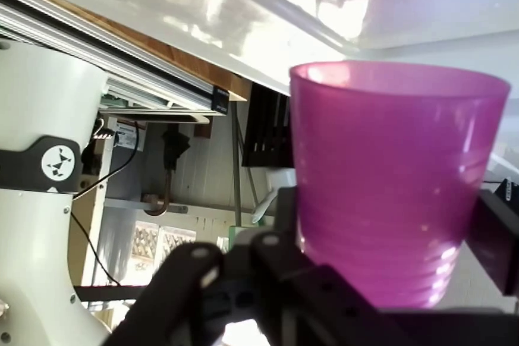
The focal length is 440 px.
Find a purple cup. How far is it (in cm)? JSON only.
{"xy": [395, 122], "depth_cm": 12.4}
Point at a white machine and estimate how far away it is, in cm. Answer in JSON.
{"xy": [9, 93], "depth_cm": 42.4}
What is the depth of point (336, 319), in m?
0.084
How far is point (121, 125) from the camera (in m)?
1.858
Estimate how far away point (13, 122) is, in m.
0.427
